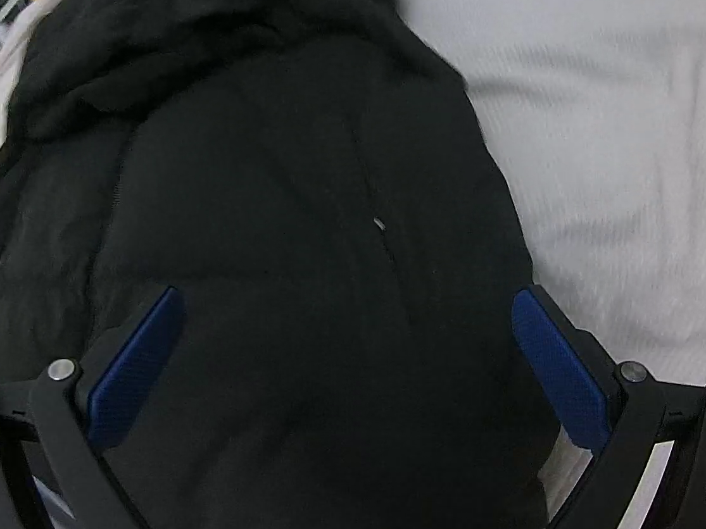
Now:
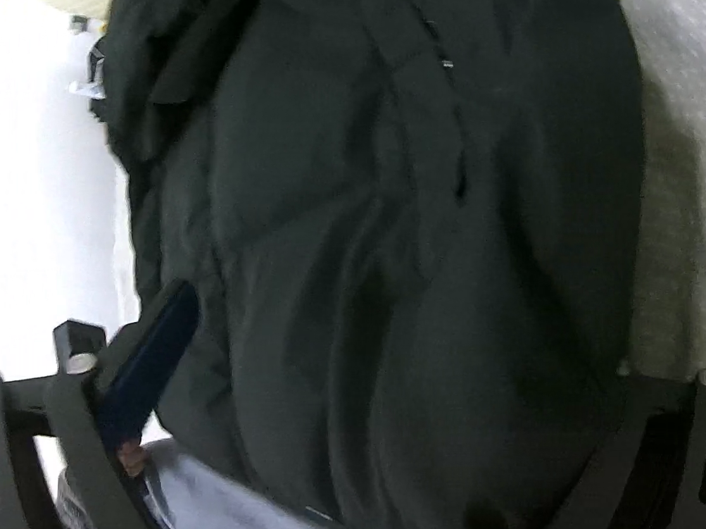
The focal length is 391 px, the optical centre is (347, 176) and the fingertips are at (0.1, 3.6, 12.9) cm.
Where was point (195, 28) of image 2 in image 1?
[157, 58]
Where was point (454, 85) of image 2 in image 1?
[387, 245]
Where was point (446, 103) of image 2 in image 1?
[379, 255]
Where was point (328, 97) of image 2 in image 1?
[264, 190]
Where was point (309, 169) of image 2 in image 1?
[231, 242]
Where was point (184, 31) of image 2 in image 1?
[144, 54]
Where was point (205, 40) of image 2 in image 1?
[162, 74]
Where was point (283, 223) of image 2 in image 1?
[189, 276]
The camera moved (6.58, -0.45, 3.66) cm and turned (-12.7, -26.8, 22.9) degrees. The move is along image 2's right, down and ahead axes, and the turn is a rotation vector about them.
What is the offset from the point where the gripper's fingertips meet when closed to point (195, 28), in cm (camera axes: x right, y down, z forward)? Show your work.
Match in image 1: (157, 58)
Lens distortion: significant, but it mostly cancels in the depth
Corrected for the turn = (157, 58) rotated by (12.7, 26.8, -22.9) degrees = (299, 25)
Parallax in x = 299 - 195 = 104 px
Pixels from centre = 299 - 347 = -48 px
Depth = (focal length * move right - pixels from centre * move ahead) / parallax = (391 * 6.58 - (-48) * 3.66) / 104 = (2572.78 - (-175.68)) / 104 = 2748.46 / 104 = 26.4 cm
Right of the camera ≈ -11.5 cm
Down from the camera ≈ -11.2 cm
Offset = (right, down, depth) - fingertips = (-11.5, -11.2, 26.4) - (0.1, 3.6, 12.9) = (-11.6, -14.8, 13.5) cm
Would the fingertips close on that exact spot? no
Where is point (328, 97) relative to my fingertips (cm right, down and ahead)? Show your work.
Match in image 1: (264, 190)
Lens distortion: small
Corrected for the turn = (264, 190) rotated by (12.7, 26.8, -22.9) degrees = (441, 98)
Parallax in x = 441 - 328 = 113 px
Pixels from centre = 441 - 347 = 94 px
Depth = (focal length * move right - pixels from centre * move ahead) / parallax = (391 * 6.58 - 94 * 3.66) / 113 = (2572.78 - 344.04) / 113 = 2228.74 / 113 = 19.7 cm
Right of the camera = (x - centre x) * depth / focal length = (328 - 347) * 19.7 / 391 = -1.0 cm
Down from the camera = (y - centre y) * depth / focal length = (97 - 176) * 19.7 / 391 = -4.0 cm
Offset = (right, down, depth) - fingertips = (-1.0, -4.0, 19.7) - (0.1, 3.6, 12.9) = (-1.1, -7.6, 6.8) cm
Would the fingertips close on that exact spot? no
